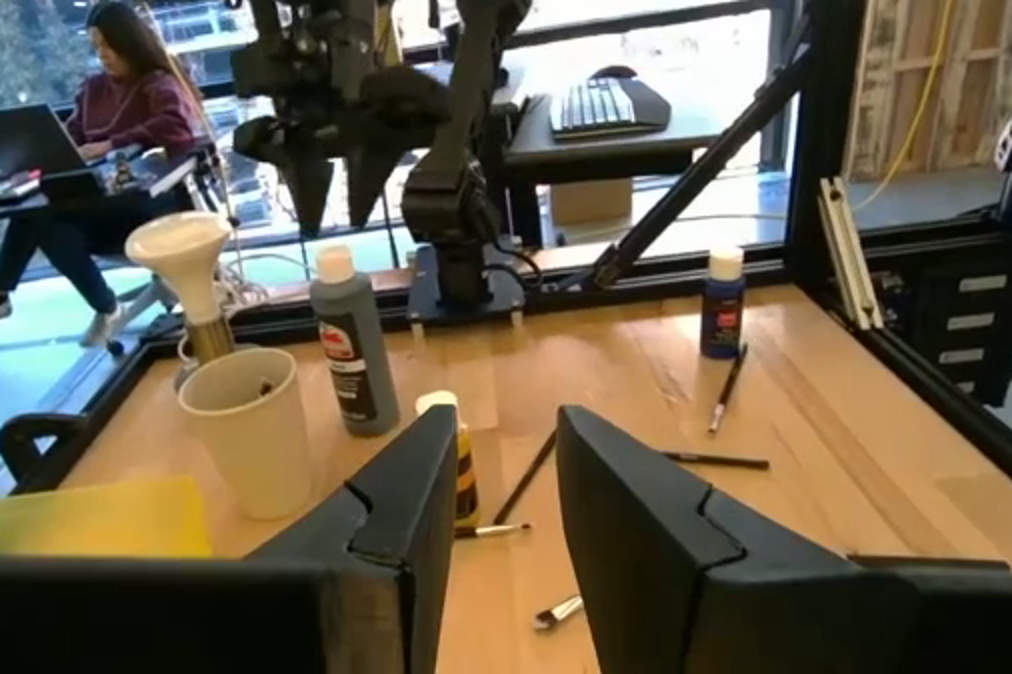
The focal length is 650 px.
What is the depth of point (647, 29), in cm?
322.1
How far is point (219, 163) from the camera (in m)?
2.366
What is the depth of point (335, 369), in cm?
53.0
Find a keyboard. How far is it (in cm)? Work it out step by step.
Location: (595, 111)
Endpoints: (550, 112), (663, 101)
Apparent size = √((663 - 550)² + (112 - 101)²) = 114 px
Physical size ≈ 20.5 cm
Distance from the camera = focal length × physical size / apparent size = 650 × 20.5 / 114 = 116.9 cm
